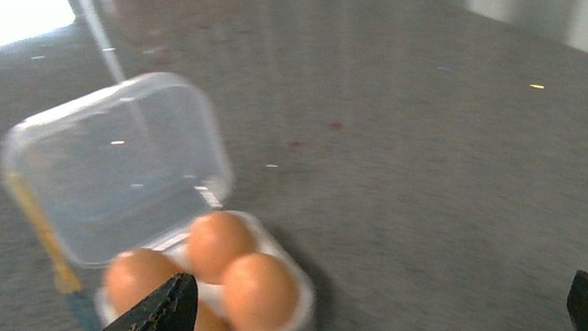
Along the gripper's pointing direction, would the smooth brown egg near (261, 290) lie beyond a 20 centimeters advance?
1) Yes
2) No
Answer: 2)
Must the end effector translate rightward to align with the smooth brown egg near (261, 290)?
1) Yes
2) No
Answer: 2)
